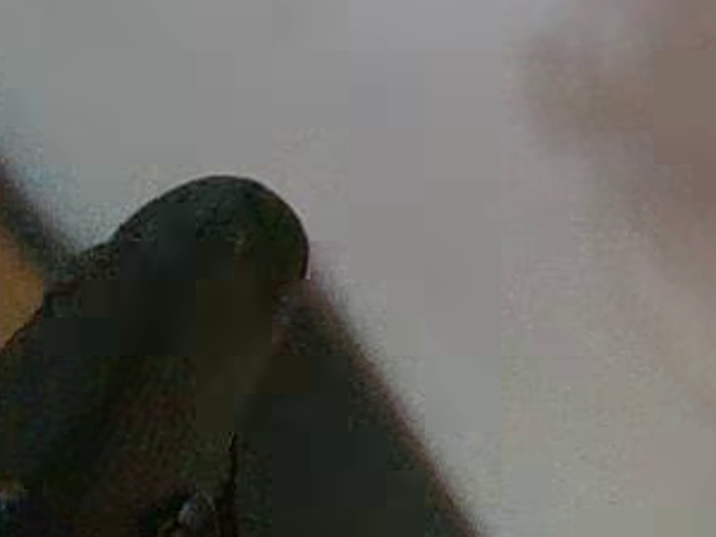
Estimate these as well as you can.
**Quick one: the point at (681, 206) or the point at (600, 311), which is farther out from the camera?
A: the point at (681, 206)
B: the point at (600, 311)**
B: the point at (600, 311)

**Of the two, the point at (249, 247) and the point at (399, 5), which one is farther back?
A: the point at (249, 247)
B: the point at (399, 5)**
B: the point at (399, 5)

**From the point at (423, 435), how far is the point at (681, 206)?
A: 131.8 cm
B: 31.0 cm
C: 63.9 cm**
B: 31.0 cm

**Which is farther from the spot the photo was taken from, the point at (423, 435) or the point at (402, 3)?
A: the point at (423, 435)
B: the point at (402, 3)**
A: the point at (423, 435)

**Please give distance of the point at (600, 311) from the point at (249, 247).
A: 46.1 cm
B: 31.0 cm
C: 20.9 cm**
A: 46.1 cm

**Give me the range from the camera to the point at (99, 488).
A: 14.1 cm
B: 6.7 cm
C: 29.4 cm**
B: 6.7 cm

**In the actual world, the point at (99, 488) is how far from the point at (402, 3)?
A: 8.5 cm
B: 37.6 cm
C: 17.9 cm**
B: 37.6 cm

